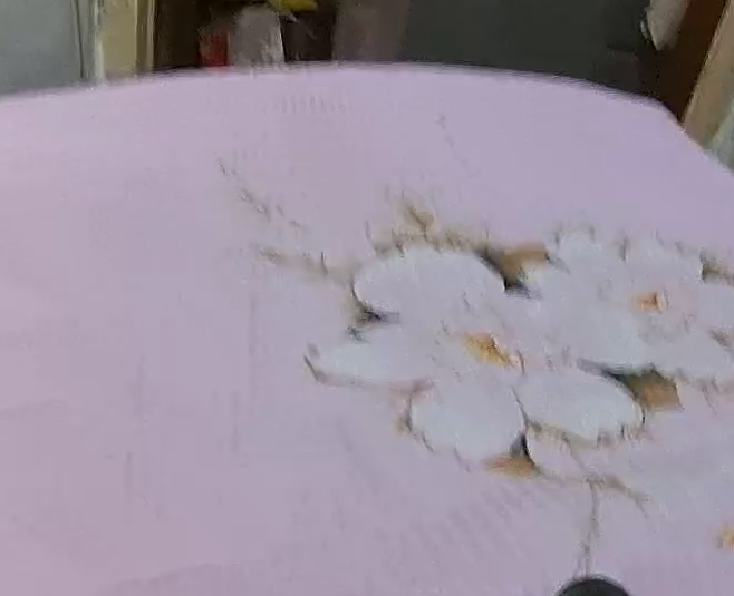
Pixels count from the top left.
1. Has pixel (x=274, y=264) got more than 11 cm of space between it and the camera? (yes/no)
yes
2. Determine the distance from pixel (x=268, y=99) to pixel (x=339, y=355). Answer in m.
About 0.189 m apart.
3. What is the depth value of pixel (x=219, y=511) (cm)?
About 15.0 cm from the camera.
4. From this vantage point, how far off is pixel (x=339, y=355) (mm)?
Roughly 197 mm.
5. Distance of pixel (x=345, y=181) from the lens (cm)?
Estimated at 28.2 cm.
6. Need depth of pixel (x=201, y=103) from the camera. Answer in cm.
It's roughly 33.2 cm from the lens.
